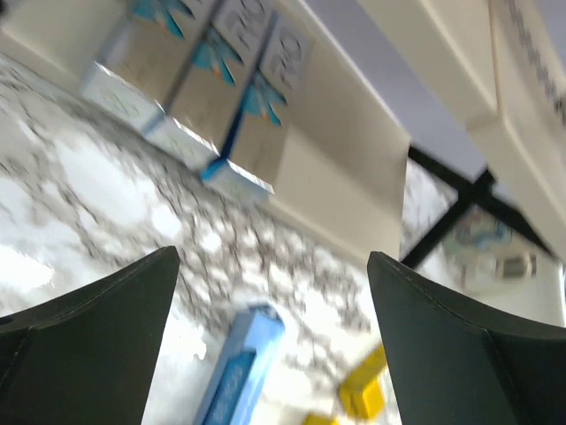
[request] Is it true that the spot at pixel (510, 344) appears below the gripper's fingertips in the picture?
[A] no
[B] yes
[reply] B
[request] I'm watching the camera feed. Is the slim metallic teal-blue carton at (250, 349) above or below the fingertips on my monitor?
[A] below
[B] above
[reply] A
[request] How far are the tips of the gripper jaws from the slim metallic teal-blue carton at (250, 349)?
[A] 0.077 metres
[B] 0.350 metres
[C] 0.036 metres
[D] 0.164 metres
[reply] D
